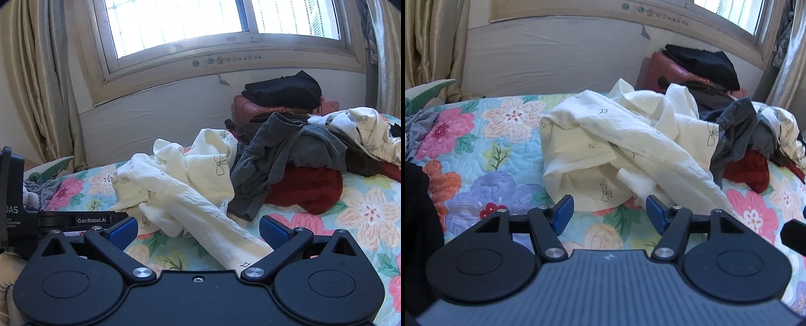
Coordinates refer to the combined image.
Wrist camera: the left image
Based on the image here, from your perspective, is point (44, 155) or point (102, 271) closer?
point (102, 271)

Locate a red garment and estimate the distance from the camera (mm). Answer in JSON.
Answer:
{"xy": [310, 188], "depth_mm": 338}

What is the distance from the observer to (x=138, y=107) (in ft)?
2.832

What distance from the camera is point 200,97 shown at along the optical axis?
87.6 centimetres

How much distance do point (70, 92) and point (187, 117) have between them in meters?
0.623

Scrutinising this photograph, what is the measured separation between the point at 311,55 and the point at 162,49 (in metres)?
0.805

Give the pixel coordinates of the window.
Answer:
(175, 24)

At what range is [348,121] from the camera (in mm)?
356

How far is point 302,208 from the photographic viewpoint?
32.9cm

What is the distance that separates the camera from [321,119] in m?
0.430

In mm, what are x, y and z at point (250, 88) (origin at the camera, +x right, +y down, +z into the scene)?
(219, -331, 772)

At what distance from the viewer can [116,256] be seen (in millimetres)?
61

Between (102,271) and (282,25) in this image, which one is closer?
(102,271)

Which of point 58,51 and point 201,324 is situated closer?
point 201,324

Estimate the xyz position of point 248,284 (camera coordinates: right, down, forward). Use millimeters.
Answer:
(15, 38, 49)

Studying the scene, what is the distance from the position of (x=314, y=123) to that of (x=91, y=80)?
94.5 cm

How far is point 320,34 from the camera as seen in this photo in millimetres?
826

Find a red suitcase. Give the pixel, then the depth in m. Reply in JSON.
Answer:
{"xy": [241, 105], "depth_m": 0.769}

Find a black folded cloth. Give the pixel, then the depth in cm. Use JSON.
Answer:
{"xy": [284, 91], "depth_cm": 63.3}

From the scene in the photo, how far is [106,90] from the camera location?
0.798 metres

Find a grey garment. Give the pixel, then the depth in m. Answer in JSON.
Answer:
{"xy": [277, 155], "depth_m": 0.356}

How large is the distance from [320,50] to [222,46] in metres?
0.599
